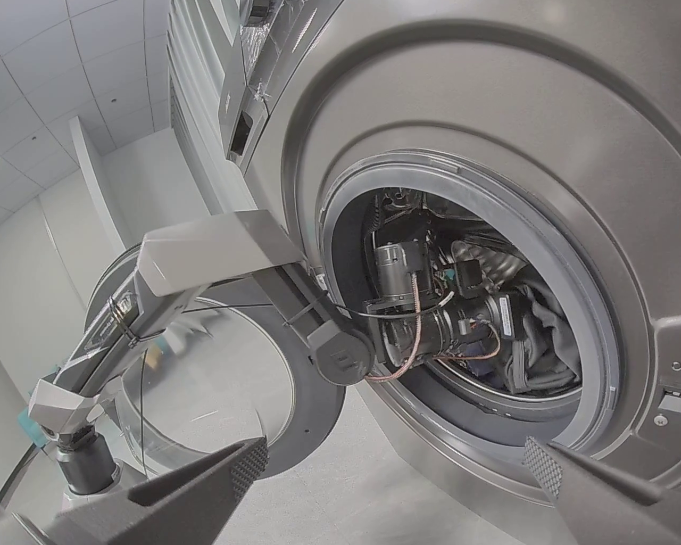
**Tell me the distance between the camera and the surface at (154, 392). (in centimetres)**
40.2 cm.

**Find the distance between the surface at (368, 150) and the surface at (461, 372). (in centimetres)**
32.6 cm.

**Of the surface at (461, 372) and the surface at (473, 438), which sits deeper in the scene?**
The surface at (461, 372).

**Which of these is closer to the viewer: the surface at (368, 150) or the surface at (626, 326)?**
The surface at (626, 326).

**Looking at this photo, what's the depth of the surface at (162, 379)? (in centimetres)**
40.0 cm.

